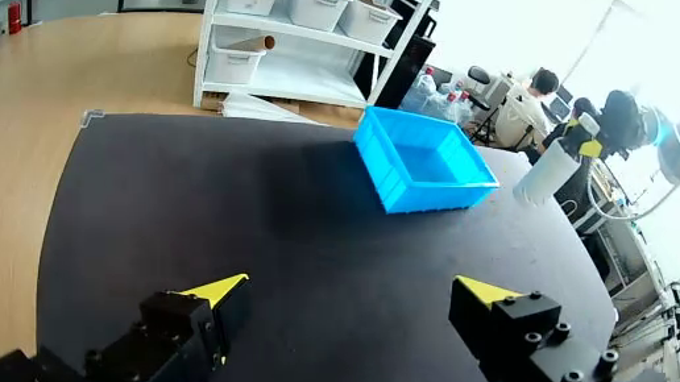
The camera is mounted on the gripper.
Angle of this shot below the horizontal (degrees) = 45
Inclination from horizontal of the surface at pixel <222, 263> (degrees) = 0
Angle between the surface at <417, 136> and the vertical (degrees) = 7
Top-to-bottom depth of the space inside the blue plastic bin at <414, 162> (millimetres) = 66
